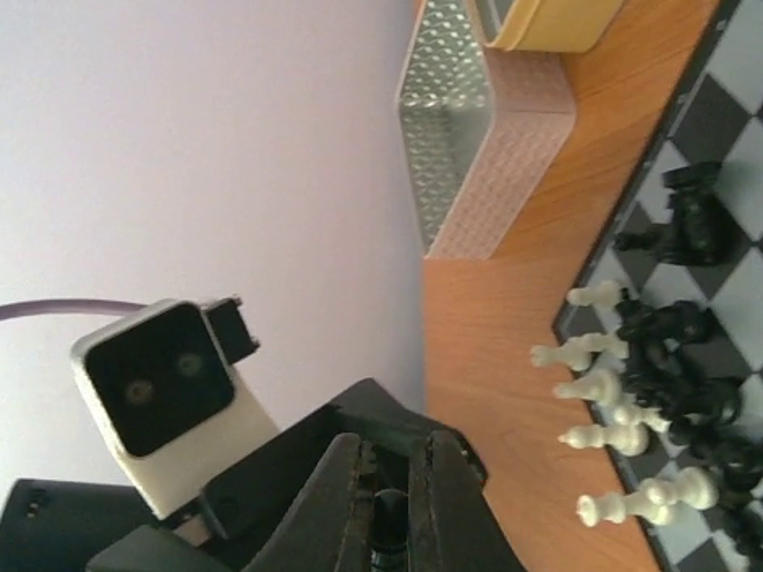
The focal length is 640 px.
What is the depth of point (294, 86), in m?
0.72
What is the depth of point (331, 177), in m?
0.72
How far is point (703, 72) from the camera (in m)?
0.25
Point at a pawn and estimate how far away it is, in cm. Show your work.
Position in the image: (627, 441)
Opposite edges: (561, 440), (647, 440)
Size in the image = 647 - 561 = 86 px
True size ~ 3.8 cm
Distance = focal length * true size / size in the image = 640 * 3.8 / 86 = 28.3 cm
